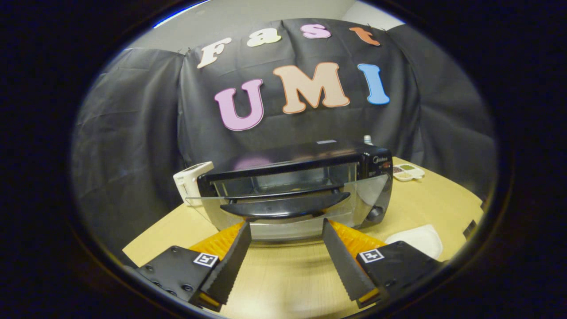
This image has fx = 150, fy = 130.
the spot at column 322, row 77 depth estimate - 23 inches
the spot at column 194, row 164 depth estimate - 32 inches
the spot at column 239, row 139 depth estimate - 29 inches
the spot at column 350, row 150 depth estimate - 9 inches
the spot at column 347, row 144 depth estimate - 11 inches
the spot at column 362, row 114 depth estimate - 25 inches
